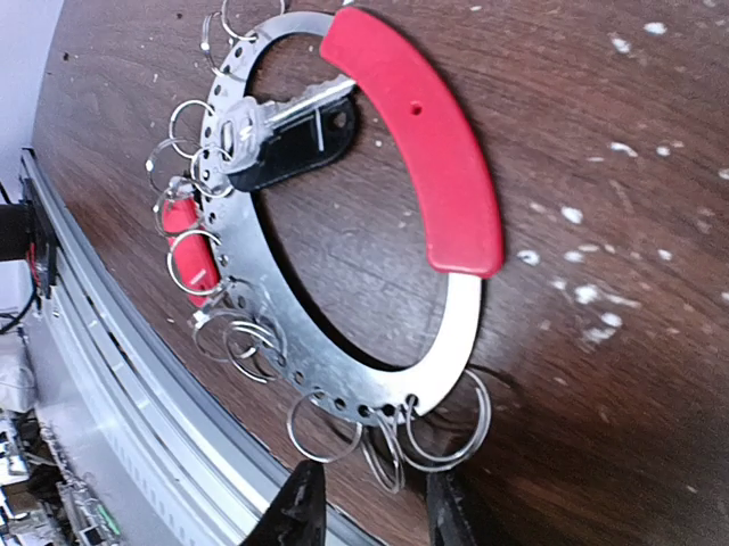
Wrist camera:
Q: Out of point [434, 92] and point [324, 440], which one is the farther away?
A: Checking point [434, 92] against point [324, 440], the farther from the camera turns out to be point [324, 440].
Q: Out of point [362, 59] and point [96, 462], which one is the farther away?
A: Checking point [362, 59] against point [96, 462], the farther from the camera turns out to be point [96, 462].
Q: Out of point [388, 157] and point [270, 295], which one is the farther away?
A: Checking point [388, 157] against point [270, 295], the farther from the camera turns out to be point [270, 295].
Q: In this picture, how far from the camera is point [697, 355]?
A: The depth of point [697, 355] is 6.0 cm.
